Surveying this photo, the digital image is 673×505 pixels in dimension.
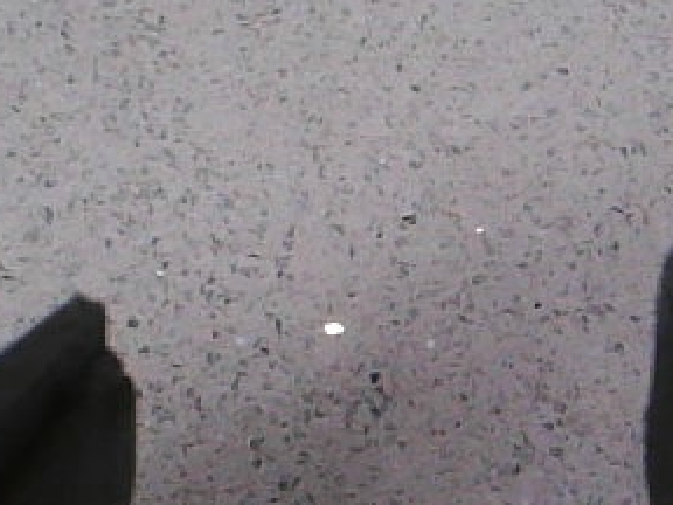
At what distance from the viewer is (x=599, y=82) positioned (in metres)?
0.307

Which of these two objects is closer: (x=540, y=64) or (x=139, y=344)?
(x=139, y=344)

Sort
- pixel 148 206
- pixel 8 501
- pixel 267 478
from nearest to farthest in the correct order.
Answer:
pixel 8 501, pixel 267 478, pixel 148 206

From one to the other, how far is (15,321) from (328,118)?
0.092 m

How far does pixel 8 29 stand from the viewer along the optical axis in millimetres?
309

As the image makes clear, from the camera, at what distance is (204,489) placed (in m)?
0.274

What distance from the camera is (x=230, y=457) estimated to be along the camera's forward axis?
0.276m

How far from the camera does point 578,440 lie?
27.8 centimetres

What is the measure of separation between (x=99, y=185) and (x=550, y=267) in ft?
0.383

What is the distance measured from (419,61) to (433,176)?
3.4 centimetres

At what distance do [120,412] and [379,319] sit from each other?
0.176 m

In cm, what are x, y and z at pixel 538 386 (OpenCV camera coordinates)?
(4.9, 3.3, 28.2)

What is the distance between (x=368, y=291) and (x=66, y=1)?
11.5 cm

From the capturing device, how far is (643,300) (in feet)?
0.946

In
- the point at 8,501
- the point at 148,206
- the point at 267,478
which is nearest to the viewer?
the point at 8,501

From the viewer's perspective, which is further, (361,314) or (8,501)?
(361,314)

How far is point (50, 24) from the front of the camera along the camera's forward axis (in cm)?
31.0

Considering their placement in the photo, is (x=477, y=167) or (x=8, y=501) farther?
(x=477, y=167)

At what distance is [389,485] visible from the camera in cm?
27.4

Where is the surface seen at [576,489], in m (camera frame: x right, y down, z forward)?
(0.056, 0.055, 0.274)

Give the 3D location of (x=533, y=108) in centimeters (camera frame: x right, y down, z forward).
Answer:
(5.3, -3.9, 30.4)

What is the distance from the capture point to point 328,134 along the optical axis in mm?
302

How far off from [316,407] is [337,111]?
78 mm
